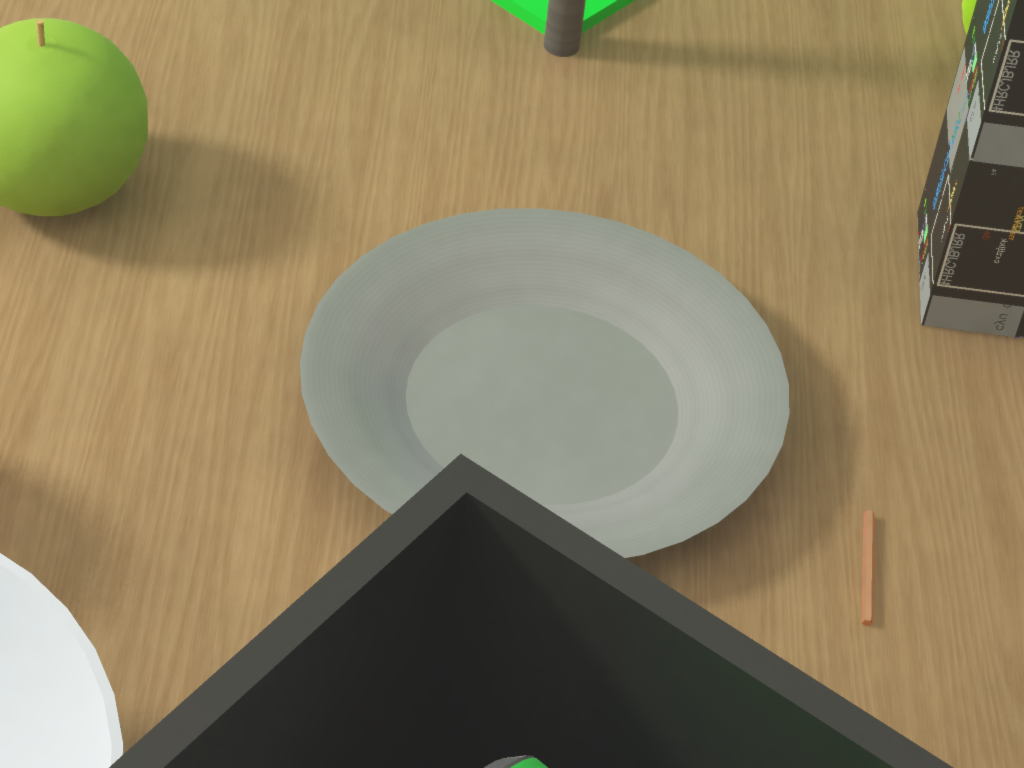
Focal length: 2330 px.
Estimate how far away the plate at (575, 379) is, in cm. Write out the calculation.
Real size ~ 16.7 cm
Opposite edges: (307, 329), (787, 420)
Size in pixels = sqrt((787 - 307)**2 + (420 - 329)**2) = 489 px
Depth = focal length * real size / size in pixels = 2330 * 16.7 / 489 = 79.6 cm
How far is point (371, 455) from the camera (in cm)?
77.1
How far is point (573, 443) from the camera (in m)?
0.795
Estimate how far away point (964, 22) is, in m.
0.951
